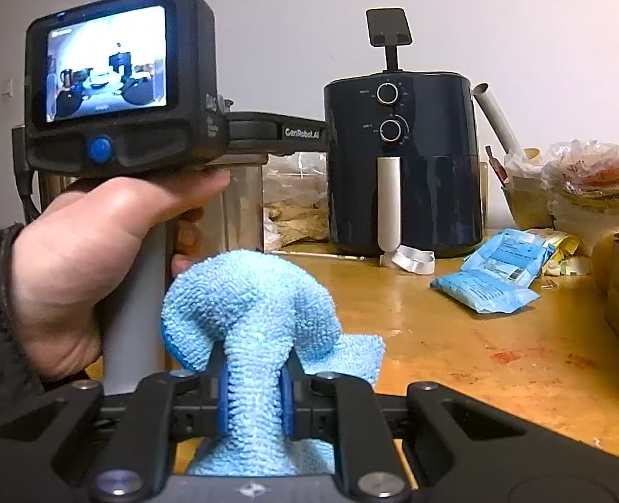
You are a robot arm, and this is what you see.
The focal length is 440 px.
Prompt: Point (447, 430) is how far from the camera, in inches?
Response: About 3 inches from the camera.

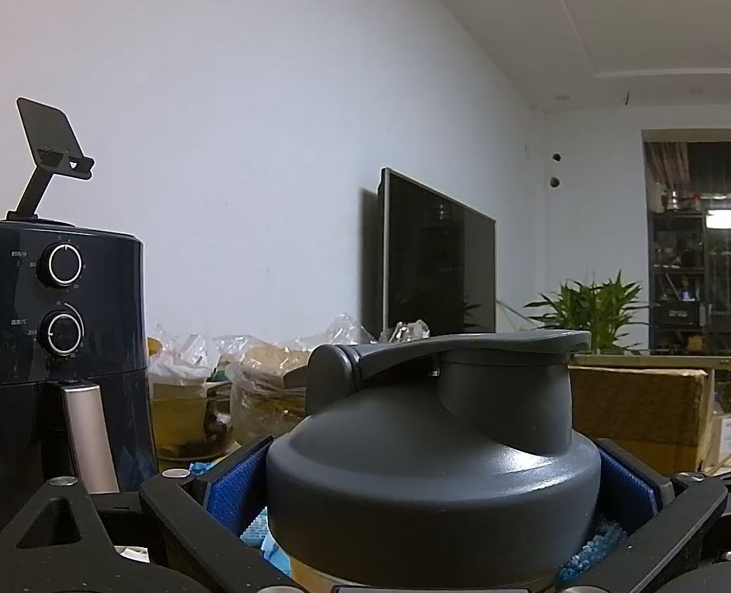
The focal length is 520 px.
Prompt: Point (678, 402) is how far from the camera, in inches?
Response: About 14 inches from the camera.

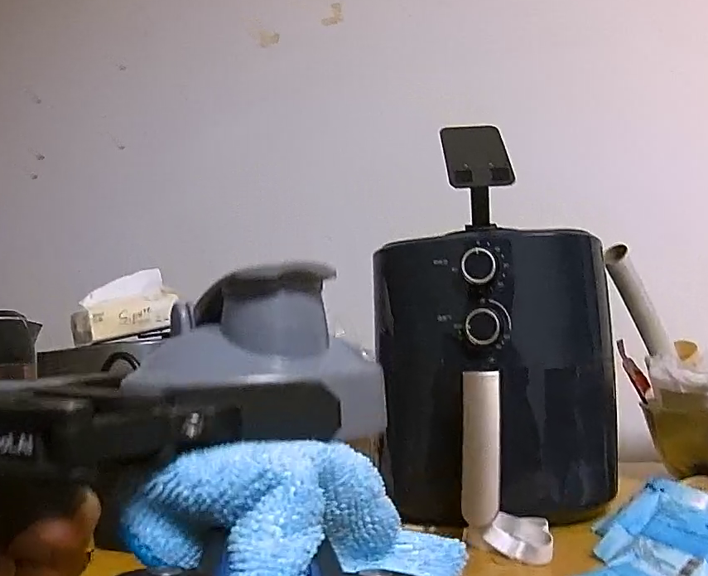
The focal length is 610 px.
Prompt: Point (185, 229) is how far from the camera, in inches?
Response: About 49 inches from the camera.

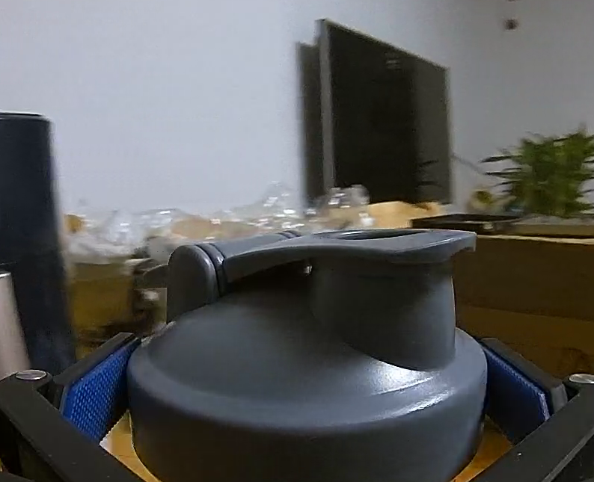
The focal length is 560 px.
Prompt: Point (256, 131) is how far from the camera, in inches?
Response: About 56 inches from the camera.

